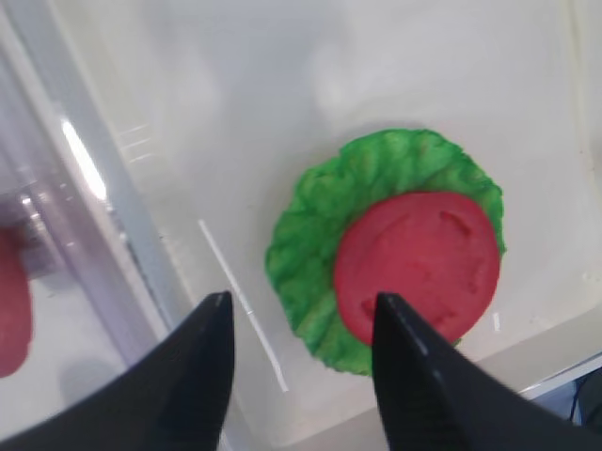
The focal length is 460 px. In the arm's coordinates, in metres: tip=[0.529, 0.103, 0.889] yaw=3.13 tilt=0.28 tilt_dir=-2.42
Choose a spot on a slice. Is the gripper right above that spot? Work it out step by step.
Slice: pixel (423, 246)
Where the gripper would land: (256, 223)
Gap right in the image ~ 0.074 m
Gap up in the image ~ -0.009 m
Image right, in the arm's axes = (cos(yaw), sin(yaw)) = (cos(3.13), sin(3.13)) = (-1.000, 0.012)
Image up, in the arm's axes = (-sin(yaw), cos(yaw)) = (-0.012, -1.000)
Move = gap right * image right + gap up * image up = 0.074 * (-1.000, 0.012) + (-0.009) * (-0.012, -1.000) = (-0.074, 0.010) m
New position = tip + move = (0.529, 0.103) + (-0.074, 0.010) = (0.455, 0.113) m
Distance to move = sqrt((-0.074)**2 + 0.010**2) = 0.075 m
Lined up (within 0.02 m)? 0.075 >= 0.02, so no
